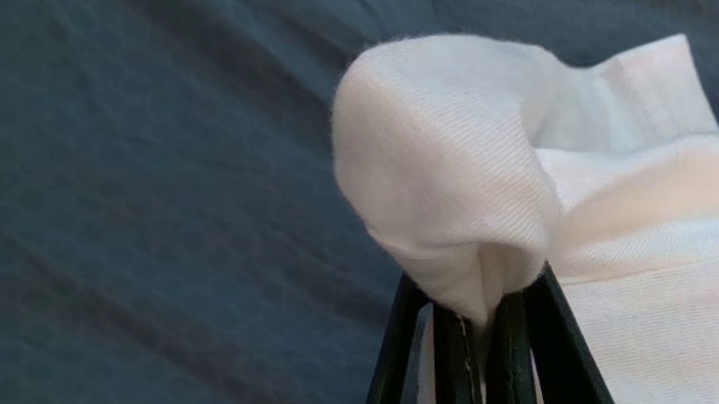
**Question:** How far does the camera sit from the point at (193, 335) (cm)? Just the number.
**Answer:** 16.7

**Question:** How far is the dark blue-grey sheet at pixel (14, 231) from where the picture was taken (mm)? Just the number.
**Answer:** 170

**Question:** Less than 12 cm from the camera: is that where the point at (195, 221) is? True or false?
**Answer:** False.

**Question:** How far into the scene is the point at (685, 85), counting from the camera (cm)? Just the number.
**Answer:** 20.1

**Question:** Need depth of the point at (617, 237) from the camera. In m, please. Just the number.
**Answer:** 0.163

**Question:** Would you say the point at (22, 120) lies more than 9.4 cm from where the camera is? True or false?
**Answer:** True.

